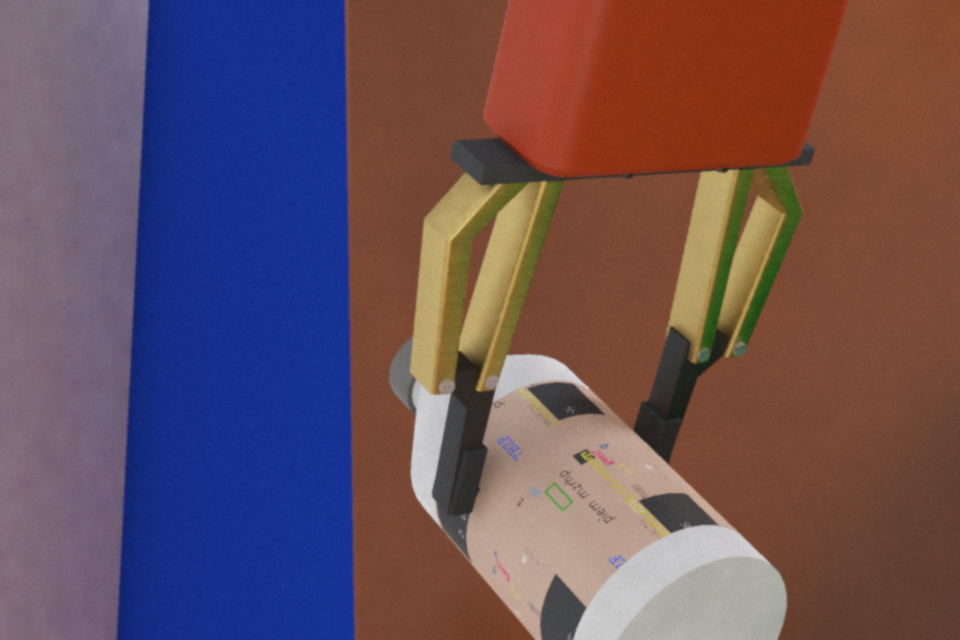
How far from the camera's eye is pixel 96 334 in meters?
1.541

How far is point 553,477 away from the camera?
0.564 metres

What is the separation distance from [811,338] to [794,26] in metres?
0.283

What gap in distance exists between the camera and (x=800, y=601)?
2.404 feet

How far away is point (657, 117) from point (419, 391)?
0.162 meters

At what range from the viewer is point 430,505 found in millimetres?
606

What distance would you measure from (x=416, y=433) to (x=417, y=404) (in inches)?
0.99

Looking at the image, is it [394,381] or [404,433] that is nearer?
[394,381]

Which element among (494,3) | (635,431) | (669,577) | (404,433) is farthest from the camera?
(494,3)

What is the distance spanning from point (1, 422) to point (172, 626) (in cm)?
33.9

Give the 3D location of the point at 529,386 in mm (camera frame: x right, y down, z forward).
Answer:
(15, 21, 595)

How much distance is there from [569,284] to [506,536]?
0.257 meters

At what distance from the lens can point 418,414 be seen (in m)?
0.623

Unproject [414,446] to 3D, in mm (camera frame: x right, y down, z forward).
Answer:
(-21, 40, 609)

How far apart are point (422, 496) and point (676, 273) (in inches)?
9.26

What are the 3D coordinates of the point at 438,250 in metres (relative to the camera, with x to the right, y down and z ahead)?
(-0.011, -0.019, 0.523)

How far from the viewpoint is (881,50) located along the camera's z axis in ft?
2.820

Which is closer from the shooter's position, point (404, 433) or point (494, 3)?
point (404, 433)

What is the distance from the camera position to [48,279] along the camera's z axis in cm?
140.3

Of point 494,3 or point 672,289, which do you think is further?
point 494,3

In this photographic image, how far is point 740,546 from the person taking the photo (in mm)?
542

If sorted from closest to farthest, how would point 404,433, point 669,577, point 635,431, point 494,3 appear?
point 669,577 < point 635,431 < point 404,433 < point 494,3

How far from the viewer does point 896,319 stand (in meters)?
0.791
